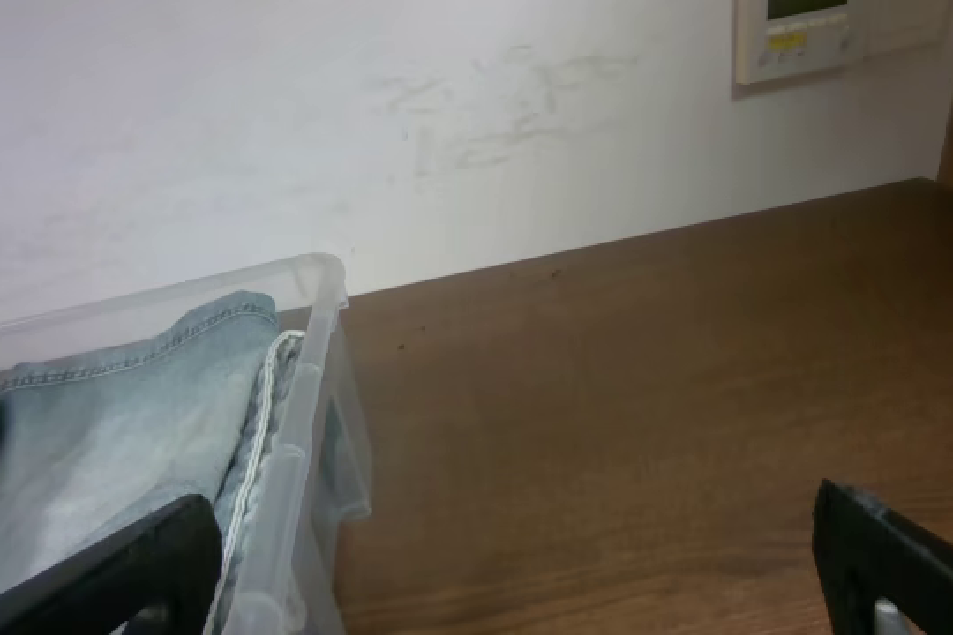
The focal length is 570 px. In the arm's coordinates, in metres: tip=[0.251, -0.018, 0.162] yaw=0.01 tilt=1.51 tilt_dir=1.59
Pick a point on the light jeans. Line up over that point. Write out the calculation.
Light jeans: at (90, 440)
Where the gripper would land: below the image
Offset right in the image ≈ -0.224 m
Offset up in the image ≈ 0.158 m
Image right, in the arm's axes = (cos(yaw), sin(yaw)) = (cos(0.01), sin(0.01)) = (1.000, 0.010)
Image up, in the arm's axes = (-sin(yaw), cos(yaw)) = (-0.010, 1.000)
Move = offset right × image right + offset up × image up = -0.224 × (1.000, 0.010) + 0.158 × (-0.010, 1.000) = (-0.226, 0.156) m
Goal = tip + move = (0.251, -0.018) + (-0.226, 0.156) = (0.025, 0.138) m
Length of the move = √((-0.226)² + 0.156²) = 0.275 m
Already lined up (within 0.02 m)? 0.275 ≥ 0.02, so no
